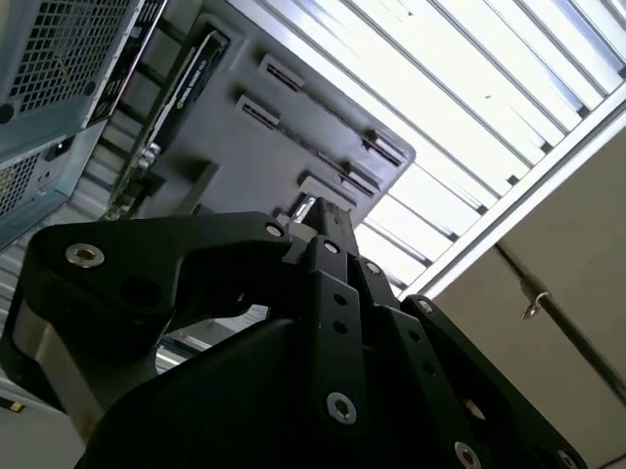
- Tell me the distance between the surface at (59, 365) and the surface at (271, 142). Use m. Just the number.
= 0.297
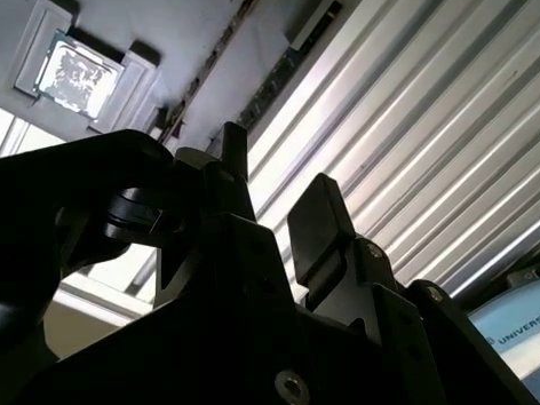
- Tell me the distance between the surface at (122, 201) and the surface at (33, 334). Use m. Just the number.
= 0.034
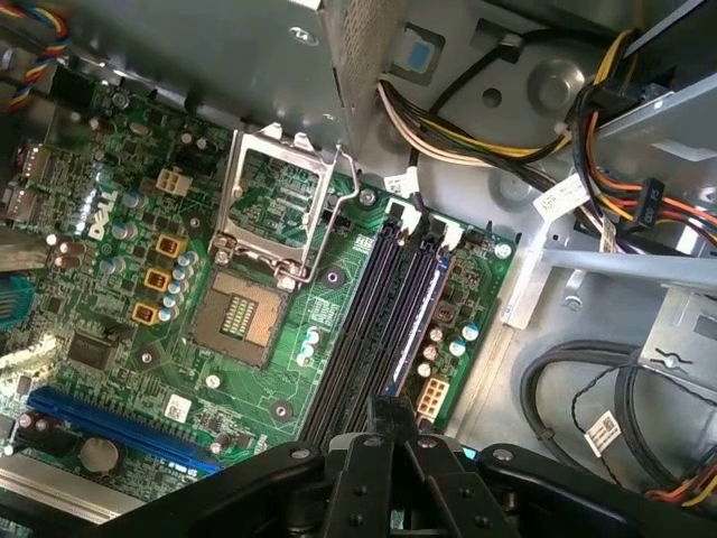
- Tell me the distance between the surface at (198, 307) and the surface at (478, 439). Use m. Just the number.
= 0.166
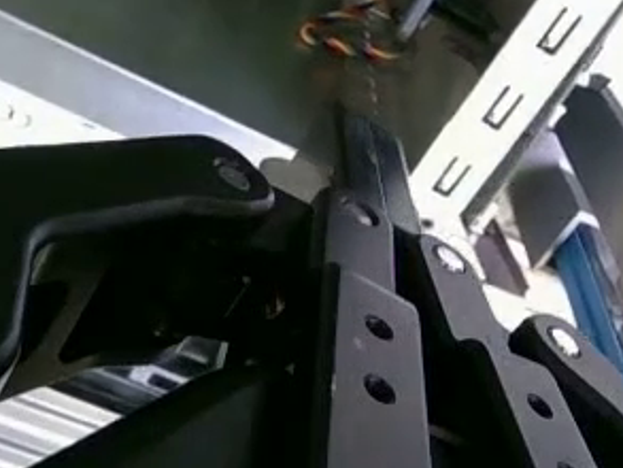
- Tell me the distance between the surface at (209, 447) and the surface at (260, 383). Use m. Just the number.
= 0.012
